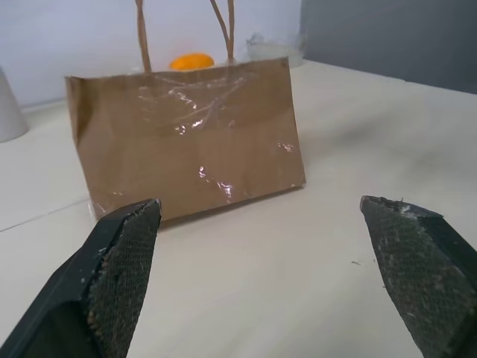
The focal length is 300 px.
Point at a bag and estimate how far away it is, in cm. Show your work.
Location: (204, 139)
Edges: (71, 121), (290, 89)
Size in pixels = sqrt((290 - 71)**2 + (121 - 89)**2) = 221 px
Real size ~ 20.5 cm
Distance = focal length * real size / size in pixels = 300 * 20.5 / 221 = 27.8 cm
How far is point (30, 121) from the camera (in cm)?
51.6
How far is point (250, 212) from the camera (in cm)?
28.3
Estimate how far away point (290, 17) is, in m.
0.827
